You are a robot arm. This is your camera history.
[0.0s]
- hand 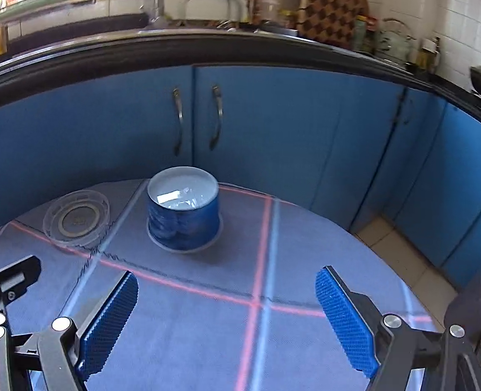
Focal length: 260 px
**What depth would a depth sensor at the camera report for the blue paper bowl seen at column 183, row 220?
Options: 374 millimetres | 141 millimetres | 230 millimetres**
230 millimetres

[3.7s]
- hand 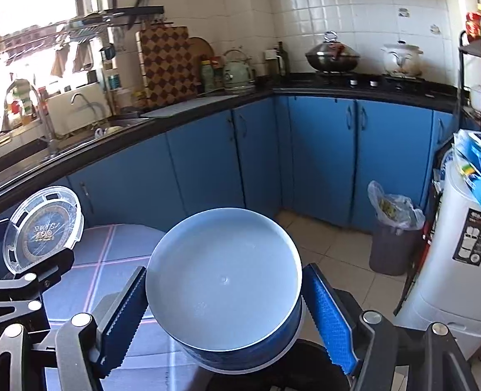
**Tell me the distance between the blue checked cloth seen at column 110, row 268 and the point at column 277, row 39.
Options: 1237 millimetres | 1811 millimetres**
1811 millimetres

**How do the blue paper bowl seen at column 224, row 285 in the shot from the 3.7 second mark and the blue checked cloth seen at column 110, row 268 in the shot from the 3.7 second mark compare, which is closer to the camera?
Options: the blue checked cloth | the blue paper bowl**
the blue paper bowl

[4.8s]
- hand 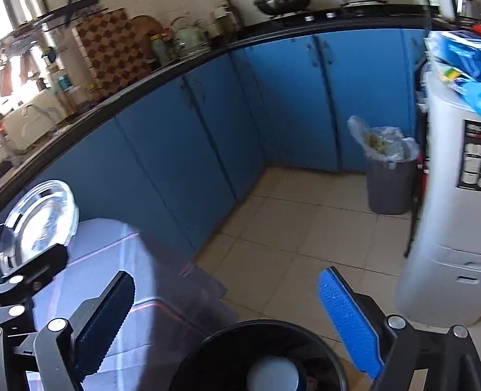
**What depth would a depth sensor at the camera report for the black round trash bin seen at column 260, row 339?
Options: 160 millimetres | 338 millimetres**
338 millimetres

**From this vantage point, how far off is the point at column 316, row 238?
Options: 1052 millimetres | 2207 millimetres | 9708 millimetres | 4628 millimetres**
1052 millimetres

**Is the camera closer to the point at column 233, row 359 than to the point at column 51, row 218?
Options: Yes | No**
No

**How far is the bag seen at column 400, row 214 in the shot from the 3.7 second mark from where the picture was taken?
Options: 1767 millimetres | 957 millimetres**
957 millimetres

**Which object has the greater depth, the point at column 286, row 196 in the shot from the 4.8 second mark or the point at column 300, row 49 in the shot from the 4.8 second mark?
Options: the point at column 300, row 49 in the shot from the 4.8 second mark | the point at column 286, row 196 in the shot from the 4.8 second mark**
the point at column 286, row 196 in the shot from the 4.8 second mark

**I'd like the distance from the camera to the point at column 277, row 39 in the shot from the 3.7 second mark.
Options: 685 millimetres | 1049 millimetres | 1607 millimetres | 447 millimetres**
1607 millimetres

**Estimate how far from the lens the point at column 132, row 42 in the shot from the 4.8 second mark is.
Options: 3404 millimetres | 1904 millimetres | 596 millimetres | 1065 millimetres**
1065 millimetres

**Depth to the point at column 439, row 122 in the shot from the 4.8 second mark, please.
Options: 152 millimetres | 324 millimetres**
324 millimetres

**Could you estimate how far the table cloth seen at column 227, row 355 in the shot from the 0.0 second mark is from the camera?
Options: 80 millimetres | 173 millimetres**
173 millimetres

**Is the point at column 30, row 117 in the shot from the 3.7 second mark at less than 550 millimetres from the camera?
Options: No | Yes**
No

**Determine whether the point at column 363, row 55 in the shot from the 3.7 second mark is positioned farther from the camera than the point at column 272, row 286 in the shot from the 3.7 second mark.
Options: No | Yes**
Yes

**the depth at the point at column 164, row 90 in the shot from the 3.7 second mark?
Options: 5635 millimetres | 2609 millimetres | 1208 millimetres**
1208 millimetres

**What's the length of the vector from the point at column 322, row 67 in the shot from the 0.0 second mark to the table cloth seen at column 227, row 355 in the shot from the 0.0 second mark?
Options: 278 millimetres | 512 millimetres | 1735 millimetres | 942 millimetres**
512 millimetres

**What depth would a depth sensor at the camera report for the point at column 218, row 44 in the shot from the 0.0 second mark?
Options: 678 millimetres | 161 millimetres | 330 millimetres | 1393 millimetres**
330 millimetres

